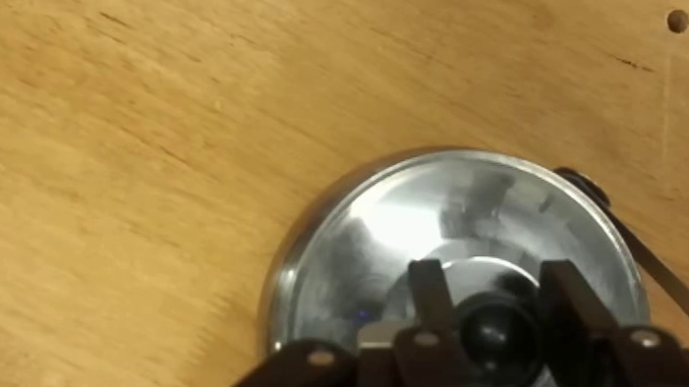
| camera-to-pixel (367, 308) distance | 0.182 m |
| distance the worktop near (32, 169) to pixel (331, 113) | 0.108 m |
| the worktop near (32, 169) observed depth | 0.260 m |
| direct distance pixel (571, 199)–pixel (463, 10) | 0.118 m |
| more remote of pixel (509, 347) and pixel (601, 193) | pixel (601, 193) |
| pixel (314, 330) distance from lens | 0.183 m |
